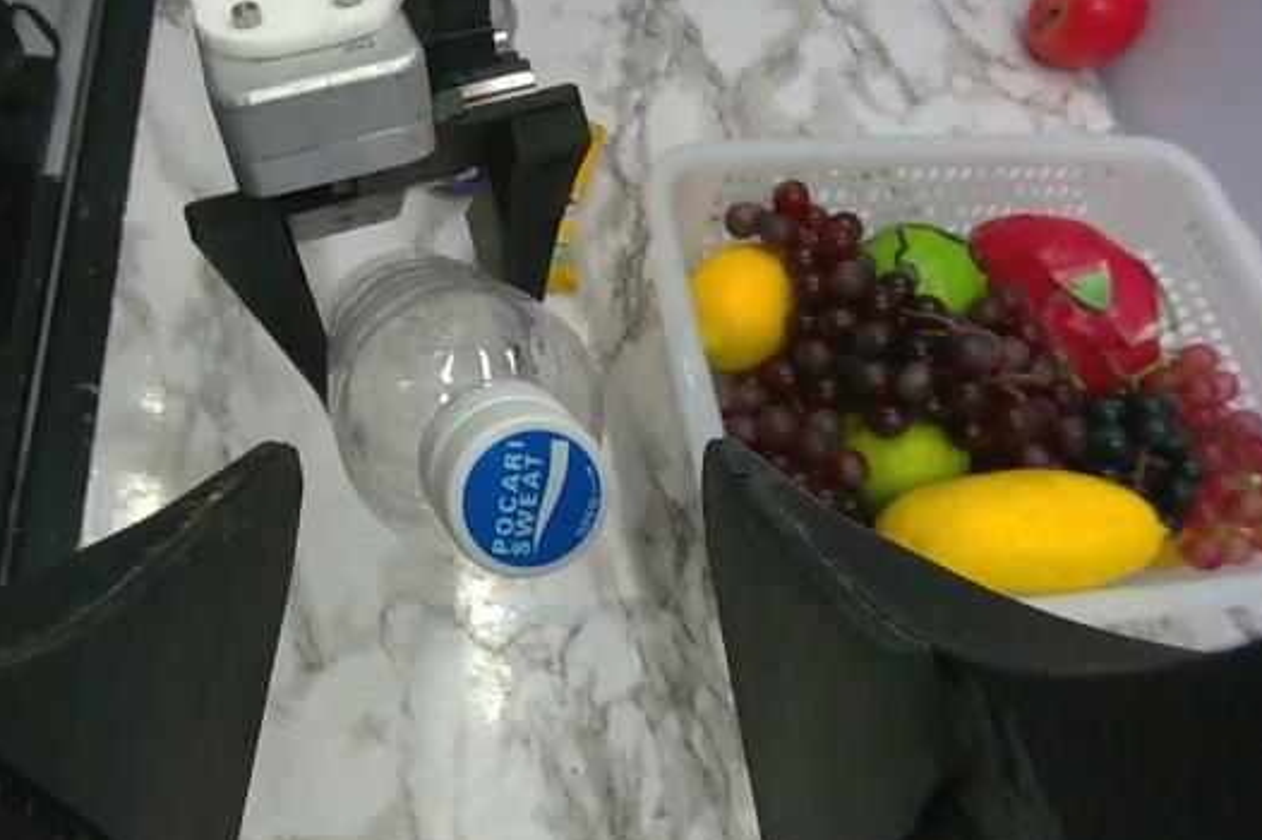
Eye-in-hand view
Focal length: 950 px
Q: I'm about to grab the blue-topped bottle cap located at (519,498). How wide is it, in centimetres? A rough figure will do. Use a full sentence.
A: The span of the blue-topped bottle cap located at (519,498) from edge to edge is 3 centimetres.
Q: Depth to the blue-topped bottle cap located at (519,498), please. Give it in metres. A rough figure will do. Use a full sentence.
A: The blue-topped bottle cap located at (519,498) has a depth from the camera of 0.16 metres.
